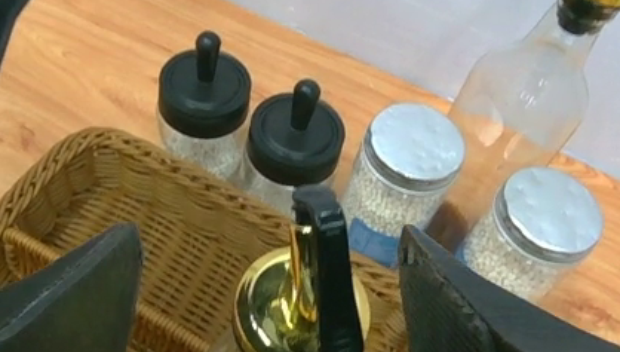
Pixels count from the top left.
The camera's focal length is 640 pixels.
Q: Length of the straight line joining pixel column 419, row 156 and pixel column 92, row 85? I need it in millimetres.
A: about 314mm
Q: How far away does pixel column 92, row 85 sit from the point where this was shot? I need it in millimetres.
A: about 540mm
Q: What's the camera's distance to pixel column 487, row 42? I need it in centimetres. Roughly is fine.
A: about 54cm
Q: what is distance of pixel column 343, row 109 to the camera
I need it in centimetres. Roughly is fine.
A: about 57cm
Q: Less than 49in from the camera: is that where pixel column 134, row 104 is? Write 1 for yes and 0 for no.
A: 1
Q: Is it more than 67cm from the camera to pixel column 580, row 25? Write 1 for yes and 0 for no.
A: 0
